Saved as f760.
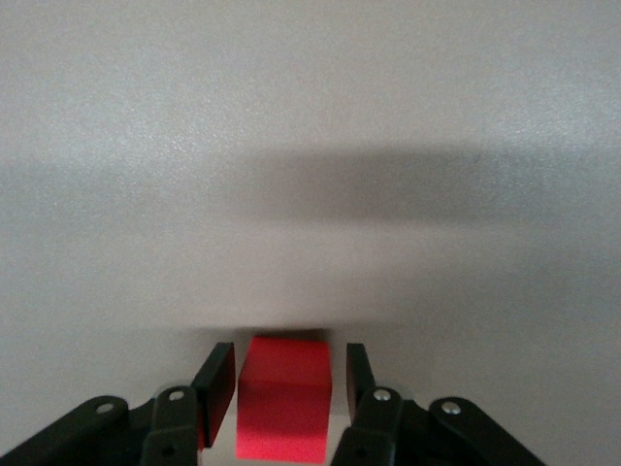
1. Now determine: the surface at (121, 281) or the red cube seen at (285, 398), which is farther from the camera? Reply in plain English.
In terms of distance to the camera, between the surface at (121, 281) and the red cube seen at (285, 398) the larger belongs to the surface at (121, 281).
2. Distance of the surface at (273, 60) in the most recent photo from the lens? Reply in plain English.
The estimated depth of the surface at (273, 60) in the most recent photo from the camera is 14.4 centimeters.
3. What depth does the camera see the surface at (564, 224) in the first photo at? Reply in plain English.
The photo places the surface at (564, 224) in the first photo at a depth of 15.4 centimeters.
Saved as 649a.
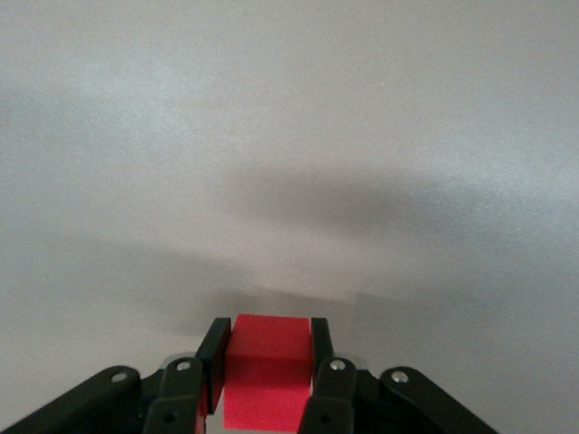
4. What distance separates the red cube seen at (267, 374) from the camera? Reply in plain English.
Measured from the camera, the red cube seen at (267, 374) is 14.3 centimeters away.
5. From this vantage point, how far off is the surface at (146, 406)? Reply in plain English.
The distance between the lens and the surface at (146, 406) is 10.5 centimeters.
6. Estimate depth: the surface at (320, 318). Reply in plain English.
Along the camera's viewing axis, the surface at (320, 318) is 15.5 centimeters out.
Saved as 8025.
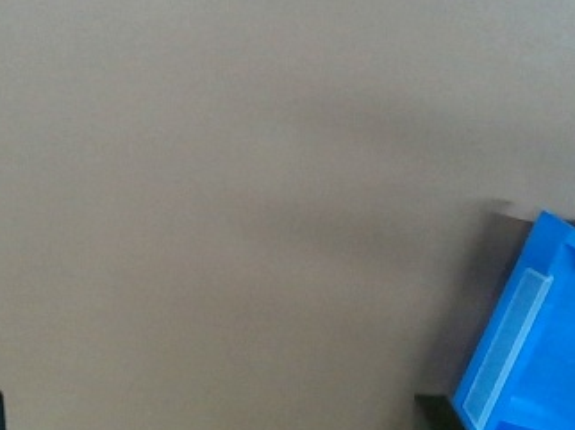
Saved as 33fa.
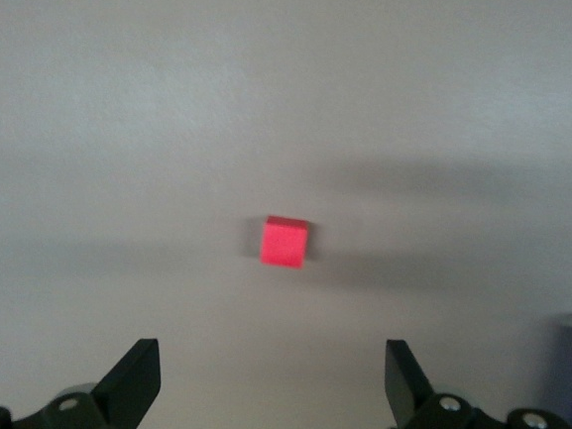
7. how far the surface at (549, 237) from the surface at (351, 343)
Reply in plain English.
A string stretched from the surface at (549, 237) to the surface at (351, 343) would measure 19.3 centimeters.
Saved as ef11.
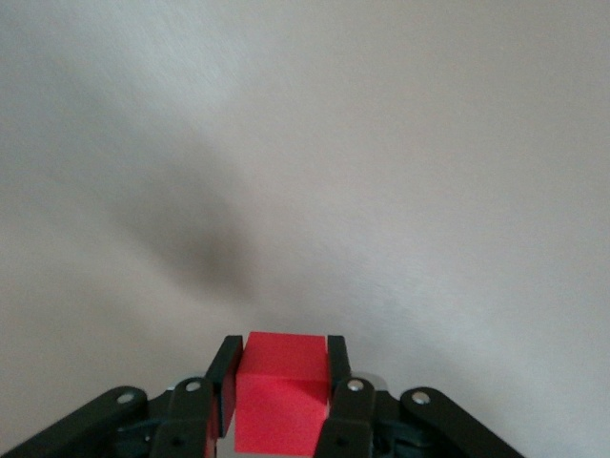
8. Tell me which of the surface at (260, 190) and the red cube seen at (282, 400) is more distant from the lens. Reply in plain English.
For the surface at (260, 190) versus the red cube seen at (282, 400), the deeper object is the surface at (260, 190).
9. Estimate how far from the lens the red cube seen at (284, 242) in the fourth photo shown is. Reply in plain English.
From where the picture was taken, the red cube seen at (284, 242) in the fourth photo shown is about 30.8 centimeters away.
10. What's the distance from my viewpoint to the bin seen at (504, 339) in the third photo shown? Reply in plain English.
The depth of the bin seen at (504, 339) in the third photo shown is 60.8 centimeters.
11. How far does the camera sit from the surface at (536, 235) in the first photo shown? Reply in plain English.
The photo places the surface at (536, 235) in the first photo shown at a depth of 15.5 centimeters.
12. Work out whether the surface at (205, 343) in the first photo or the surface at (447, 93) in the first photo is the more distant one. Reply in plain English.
Comparing the surface at (205, 343) in the first photo with the surface at (447, 93) in the first photo, the object at greater depth is the surface at (205, 343) in the first photo.
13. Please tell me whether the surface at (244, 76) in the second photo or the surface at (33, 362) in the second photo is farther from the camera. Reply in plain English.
Between the surface at (244, 76) in the second photo and the surface at (33, 362) in the second photo, the greater distance from the camera belongs to the surface at (33, 362) in the second photo.
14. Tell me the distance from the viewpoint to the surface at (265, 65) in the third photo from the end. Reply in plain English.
Looking through the camera, the surface at (265, 65) in the third photo from the end is about 56.5 centimeters away.
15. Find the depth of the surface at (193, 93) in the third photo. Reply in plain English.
The surface at (193, 93) in the third photo has a depth from the camera of 56.8 centimeters.
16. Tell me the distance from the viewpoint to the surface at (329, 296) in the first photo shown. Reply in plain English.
From where the picture was taken, the surface at (329, 296) in the first photo shown is about 16.4 centimeters away.
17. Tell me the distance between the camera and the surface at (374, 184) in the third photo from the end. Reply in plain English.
From the lens, the surface at (374, 184) in the third photo from the end is about 60.4 centimeters away.
